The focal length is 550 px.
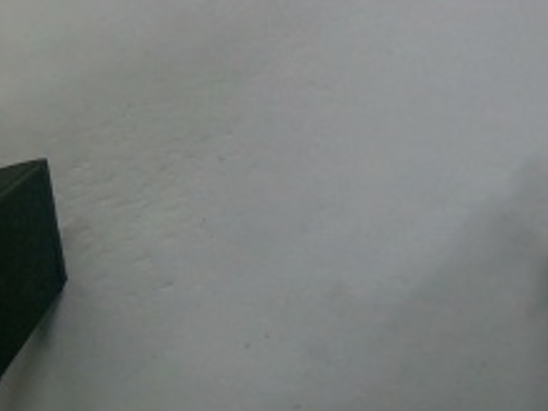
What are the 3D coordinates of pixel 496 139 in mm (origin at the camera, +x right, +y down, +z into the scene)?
(46, -14, 111)

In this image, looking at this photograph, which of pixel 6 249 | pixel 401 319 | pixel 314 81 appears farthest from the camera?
pixel 314 81

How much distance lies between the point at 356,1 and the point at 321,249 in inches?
2.42

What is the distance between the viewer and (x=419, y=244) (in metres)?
0.101

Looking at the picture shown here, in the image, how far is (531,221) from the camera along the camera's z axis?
10.4 cm

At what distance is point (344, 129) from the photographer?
0.365 ft

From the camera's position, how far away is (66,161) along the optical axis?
0.108 m

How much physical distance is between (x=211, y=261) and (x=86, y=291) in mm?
23

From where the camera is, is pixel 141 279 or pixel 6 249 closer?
pixel 6 249

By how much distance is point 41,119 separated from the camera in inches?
4.40

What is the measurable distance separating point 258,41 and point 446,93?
42mm

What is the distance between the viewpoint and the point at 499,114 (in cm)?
11.3

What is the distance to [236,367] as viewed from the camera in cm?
9.3

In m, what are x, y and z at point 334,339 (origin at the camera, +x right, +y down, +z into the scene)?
(0.010, 0.023, 0.095)

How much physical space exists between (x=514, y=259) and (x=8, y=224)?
0.280ft

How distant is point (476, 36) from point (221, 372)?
91 mm

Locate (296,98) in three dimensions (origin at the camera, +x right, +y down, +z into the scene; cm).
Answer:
(0.5, -2.2, 11.4)

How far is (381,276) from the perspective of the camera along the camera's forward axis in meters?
0.099

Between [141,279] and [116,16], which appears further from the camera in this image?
[116,16]

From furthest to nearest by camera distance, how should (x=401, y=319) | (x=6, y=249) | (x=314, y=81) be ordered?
(x=314, y=81)
(x=401, y=319)
(x=6, y=249)

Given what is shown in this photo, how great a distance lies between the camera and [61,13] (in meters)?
0.123

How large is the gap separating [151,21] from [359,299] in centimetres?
7.6

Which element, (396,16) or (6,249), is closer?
(6,249)
